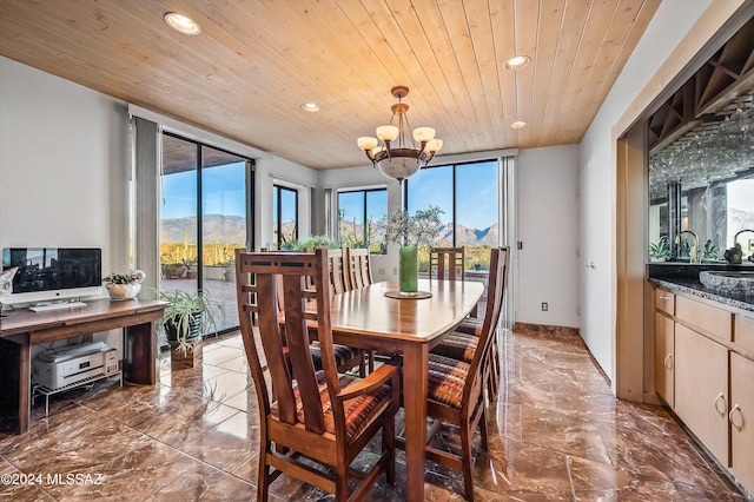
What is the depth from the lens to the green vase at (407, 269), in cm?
240.2
